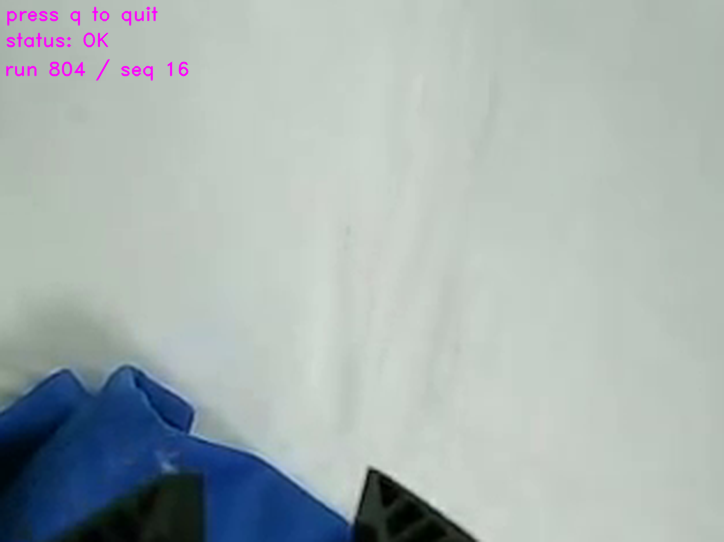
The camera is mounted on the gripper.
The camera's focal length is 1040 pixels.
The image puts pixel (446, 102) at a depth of 23 cm.
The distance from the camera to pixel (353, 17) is 23 cm.
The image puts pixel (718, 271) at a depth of 24 cm.
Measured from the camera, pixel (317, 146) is 23 cm away.
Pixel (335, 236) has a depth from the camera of 23 cm.
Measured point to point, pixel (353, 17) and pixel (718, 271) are 10 cm apart.
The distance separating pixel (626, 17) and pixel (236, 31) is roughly 8 cm.
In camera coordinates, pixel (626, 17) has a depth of 24 cm.
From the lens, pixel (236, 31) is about 23 cm away.
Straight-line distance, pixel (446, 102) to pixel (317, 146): 3 cm.
